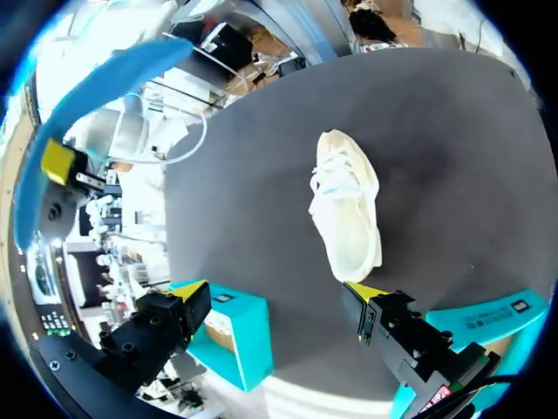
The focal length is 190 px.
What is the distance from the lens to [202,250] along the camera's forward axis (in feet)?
2.10

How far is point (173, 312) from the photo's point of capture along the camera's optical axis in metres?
0.06

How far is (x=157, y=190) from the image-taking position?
3.684ft

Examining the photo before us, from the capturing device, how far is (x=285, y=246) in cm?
44.3

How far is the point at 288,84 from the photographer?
44.1 cm

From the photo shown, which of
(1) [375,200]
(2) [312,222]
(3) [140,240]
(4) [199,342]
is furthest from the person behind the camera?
(3) [140,240]

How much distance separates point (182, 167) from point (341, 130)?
2.255 ft

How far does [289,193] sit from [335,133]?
0.593ft

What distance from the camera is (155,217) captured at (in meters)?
2.12

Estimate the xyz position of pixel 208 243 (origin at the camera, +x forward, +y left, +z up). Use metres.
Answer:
(0.615, 0.240, -0.103)

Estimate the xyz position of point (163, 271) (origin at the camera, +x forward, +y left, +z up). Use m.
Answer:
(2.083, 1.543, -0.775)

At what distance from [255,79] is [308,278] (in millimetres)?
1909

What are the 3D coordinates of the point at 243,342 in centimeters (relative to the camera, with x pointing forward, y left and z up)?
(37.5, 8.3, -32.1)

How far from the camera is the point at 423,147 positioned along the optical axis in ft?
0.87

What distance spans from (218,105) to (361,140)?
2012mm

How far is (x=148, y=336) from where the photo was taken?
0.04 m

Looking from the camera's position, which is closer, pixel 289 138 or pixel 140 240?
pixel 289 138

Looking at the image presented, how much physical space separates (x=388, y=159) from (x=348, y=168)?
0.12 metres

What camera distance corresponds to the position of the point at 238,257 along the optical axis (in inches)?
20.93

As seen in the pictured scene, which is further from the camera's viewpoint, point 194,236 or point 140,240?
point 140,240

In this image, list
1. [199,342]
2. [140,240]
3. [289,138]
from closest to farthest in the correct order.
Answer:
[289,138] → [199,342] → [140,240]

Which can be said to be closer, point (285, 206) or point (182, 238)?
point (285, 206)

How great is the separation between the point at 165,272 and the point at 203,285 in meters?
2.62
